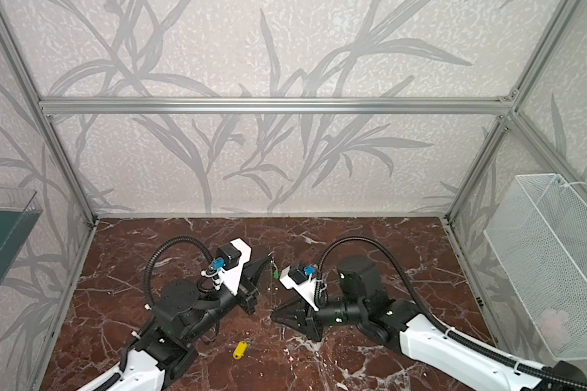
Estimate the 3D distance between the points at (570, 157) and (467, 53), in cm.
32.7
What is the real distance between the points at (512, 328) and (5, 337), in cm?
126.9
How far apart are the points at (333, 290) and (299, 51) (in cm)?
57.0
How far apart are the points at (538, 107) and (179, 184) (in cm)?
96.8
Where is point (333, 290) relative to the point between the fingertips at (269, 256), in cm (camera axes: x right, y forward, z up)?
11.7, 0.0, -6.1
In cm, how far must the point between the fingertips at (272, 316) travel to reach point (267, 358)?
21.0
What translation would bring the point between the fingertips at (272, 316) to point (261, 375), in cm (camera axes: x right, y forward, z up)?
-2.0, 13.8, -16.5
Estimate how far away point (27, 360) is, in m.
0.95
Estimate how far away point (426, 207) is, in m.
1.28
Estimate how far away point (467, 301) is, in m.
1.04
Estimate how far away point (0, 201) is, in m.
0.89
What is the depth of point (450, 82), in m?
0.95
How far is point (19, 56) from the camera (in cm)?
86.0
